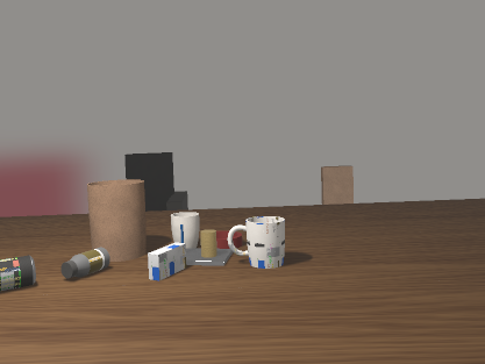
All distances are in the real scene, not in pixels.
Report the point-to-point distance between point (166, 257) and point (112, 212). 7.1in
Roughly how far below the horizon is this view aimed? 6 deg
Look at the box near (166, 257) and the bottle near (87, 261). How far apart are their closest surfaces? 4.4in
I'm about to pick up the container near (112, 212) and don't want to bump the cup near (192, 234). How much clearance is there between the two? 2.3in
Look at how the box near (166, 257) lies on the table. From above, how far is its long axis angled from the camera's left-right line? 64 deg
